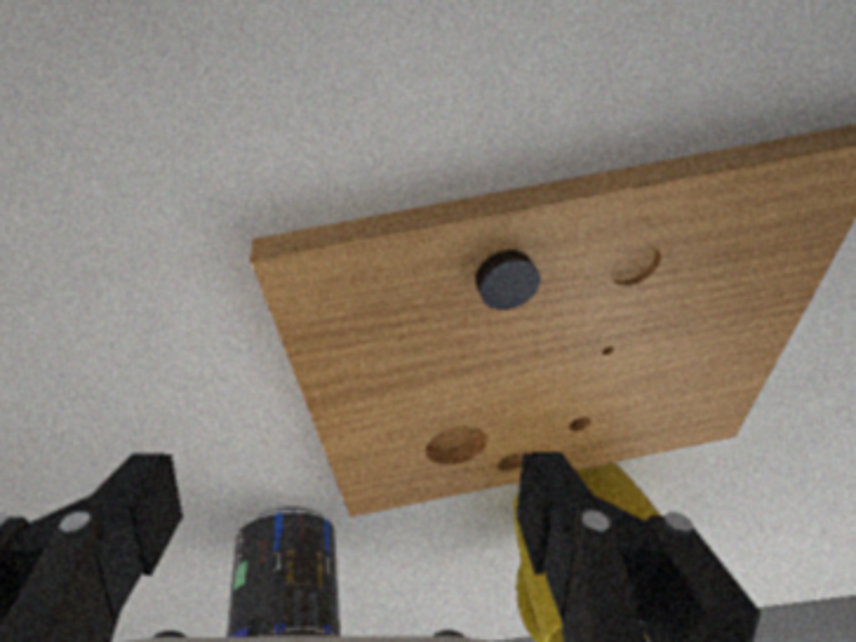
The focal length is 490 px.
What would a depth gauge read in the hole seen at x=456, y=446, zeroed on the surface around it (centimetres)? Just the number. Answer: 0.9
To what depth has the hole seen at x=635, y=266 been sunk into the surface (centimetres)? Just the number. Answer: 0.3
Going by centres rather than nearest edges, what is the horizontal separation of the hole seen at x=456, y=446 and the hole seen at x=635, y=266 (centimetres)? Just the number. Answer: 11.0
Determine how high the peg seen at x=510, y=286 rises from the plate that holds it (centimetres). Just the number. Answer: 0.6
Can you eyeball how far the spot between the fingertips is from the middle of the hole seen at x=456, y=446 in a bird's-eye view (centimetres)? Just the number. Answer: 9.9
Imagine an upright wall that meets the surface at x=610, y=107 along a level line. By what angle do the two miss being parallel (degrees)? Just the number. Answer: 90
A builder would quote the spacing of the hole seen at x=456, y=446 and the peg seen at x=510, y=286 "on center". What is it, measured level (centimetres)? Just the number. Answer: 9.6
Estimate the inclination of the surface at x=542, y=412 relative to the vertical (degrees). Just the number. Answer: 90
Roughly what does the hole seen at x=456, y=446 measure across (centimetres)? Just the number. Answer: 2.9
